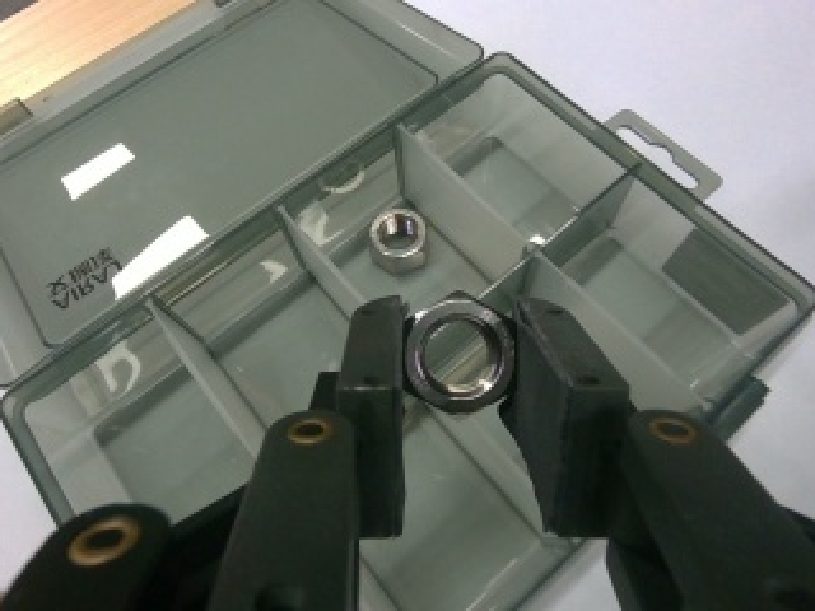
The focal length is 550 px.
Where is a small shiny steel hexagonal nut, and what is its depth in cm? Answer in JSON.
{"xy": [398, 227], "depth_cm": 20.4}
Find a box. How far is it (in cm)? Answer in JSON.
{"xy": [151, 207], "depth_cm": 22.0}
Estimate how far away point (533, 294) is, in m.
0.176
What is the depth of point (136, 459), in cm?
18.4
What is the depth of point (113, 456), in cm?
18.5
